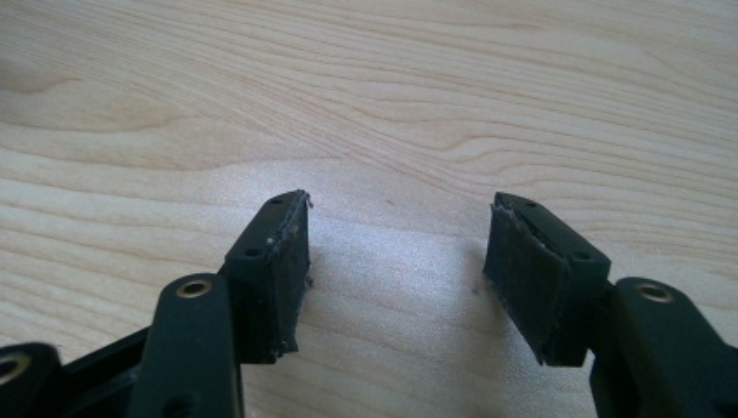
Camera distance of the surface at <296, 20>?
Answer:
162 millimetres
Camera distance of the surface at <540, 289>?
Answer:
72 millimetres
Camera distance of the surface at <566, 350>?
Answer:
70 millimetres
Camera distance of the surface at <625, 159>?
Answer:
128 millimetres
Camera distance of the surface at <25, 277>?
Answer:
105 millimetres
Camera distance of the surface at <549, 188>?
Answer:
122 millimetres
